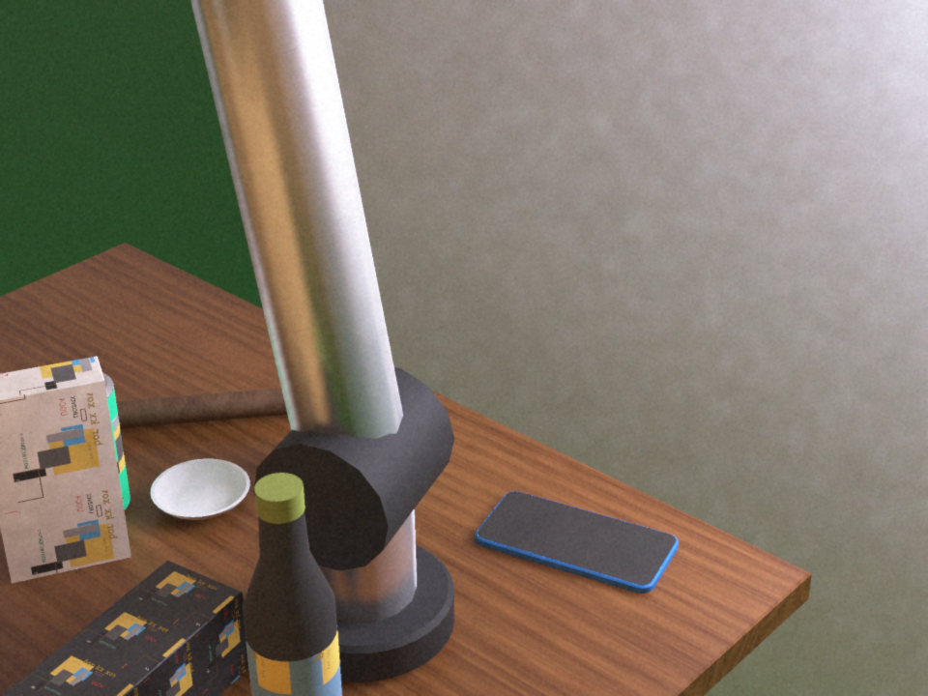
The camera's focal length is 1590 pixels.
Say the depth of the bottle at pixel (289, 601).
It's roughly 100 cm from the lens.
Taking depth into account, what's the distance between the box at pixel (58, 471) and the bottle at pixel (289, 601)?
That's roughly 31 cm.
Give an estimate of the distance between the bowl at pixel (200, 488) and the phone at pixel (578, 541).
It's about 33 cm.
Who's closer to the camera, pixel (287, 667) or the phone at pixel (578, 541)?
Going with pixel (287, 667).
Distance of the box at pixel (58, 471) from the lens?
It's about 123 cm away.
